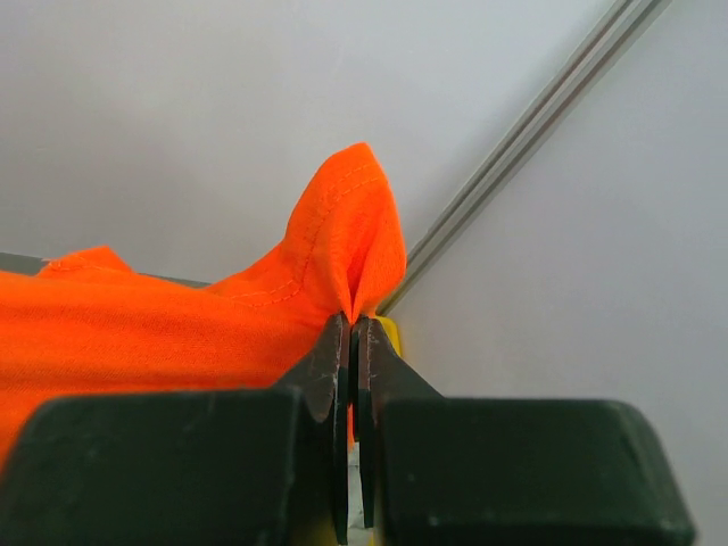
Operator: If I'm looking through this camera, how far away is the spot at [557, 274]? Tell me briefly.
Robot: About 514 mm.
Operator: If I'm looking through this camera, how far away is the spot at [99, 377]? Tell me briefly.
Robot: About 126 mm.
Operator: If I'm looking through this camera, how far away is the spot at [226, 225]? Tell me briefly.
Robot: About 637 mm.
Operator: If I'm looking through this camera, how far away is the spot at [327, 289]? Tell me briefly.
Robot: About 138 mm.
Operator: If I'm looking through this camera, how far away is the spot at [505, 279]? Tell me briefly.
Robot: About 589 mm.
